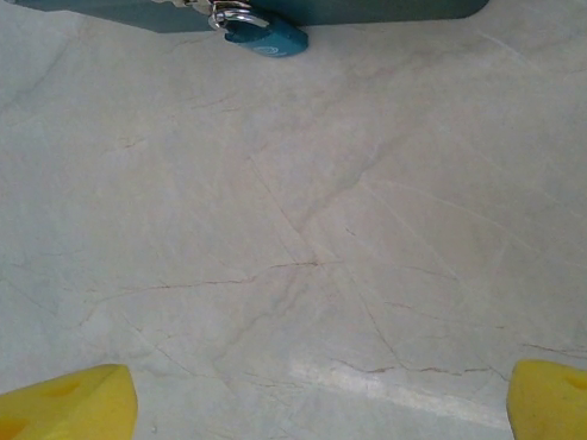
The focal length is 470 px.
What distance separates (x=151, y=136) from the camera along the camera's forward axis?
25.0 centimetres

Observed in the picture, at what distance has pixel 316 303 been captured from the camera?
0.213m

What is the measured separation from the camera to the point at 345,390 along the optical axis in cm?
21.2

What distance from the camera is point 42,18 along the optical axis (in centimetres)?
28.3

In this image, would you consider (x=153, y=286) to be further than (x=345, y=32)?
Yes

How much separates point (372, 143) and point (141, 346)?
0.187 m

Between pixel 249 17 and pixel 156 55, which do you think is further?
pixel 156 55

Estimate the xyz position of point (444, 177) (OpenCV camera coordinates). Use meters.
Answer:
(0.057, -0.016, 0.174)

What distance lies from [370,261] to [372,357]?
0.043 m

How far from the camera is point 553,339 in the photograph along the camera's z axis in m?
0.163

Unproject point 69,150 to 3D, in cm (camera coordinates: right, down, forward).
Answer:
(-13.6, -4.2, 28.8)

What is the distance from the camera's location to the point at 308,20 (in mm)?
181

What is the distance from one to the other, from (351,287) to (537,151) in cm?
9.1

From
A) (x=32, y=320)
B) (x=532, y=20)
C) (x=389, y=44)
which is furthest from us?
(x=32, y=320)

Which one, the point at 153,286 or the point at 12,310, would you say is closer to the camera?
the point at 153,286

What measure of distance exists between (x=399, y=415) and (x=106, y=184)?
201 millimetres

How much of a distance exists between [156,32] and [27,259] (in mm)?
191

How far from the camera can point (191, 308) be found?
25.5 cm

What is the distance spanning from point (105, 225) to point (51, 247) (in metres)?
0.059

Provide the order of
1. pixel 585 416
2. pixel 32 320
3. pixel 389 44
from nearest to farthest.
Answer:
pixel 585 416
pixel 389 44
pixel 32 320

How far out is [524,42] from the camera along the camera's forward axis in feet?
0.504

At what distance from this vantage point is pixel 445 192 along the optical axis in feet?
0.575

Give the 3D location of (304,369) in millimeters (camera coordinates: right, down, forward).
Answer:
(5, 70, 222)
